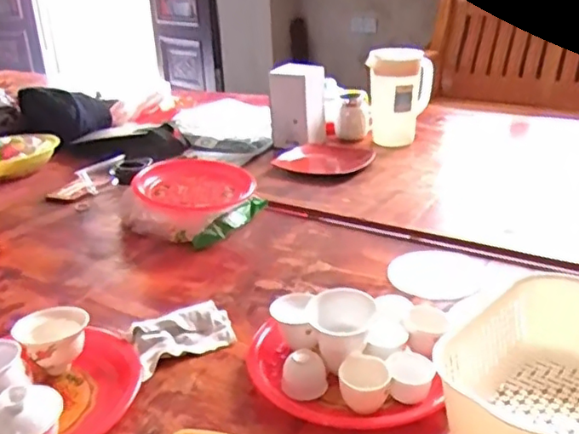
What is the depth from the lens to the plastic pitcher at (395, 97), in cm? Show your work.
Edge pixels: (399, 47), (399, 147)
True size parallel to the image plane ≈ 25.6 cm
Size in the image = 147 - 47 = 100 px
Focal length ≈ 610 px
Depth = focal length × true size / size in the image = 610 × 25.6 / 100 = 156.2 cm
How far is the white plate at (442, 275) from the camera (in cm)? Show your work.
Edge pixels: (386, 275), (485, 275)
True size parallel to the image plane ≈ 15.8 cm
Size in the image = 485 - 386 = 99 px
Depth = focal length × true size / size in the image = 610 × 15.8 / 99 = 97.4 cm
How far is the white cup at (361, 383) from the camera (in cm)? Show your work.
Edge pixels: (361, 353), (361, 414)
True size parallel to the image plane ≈ 7.0 cm
Size in the image = 414 - 353 = 61 px
Depth = focal length × true size / size in the image = 610 × 7.0 / 61 = 70.0 cm
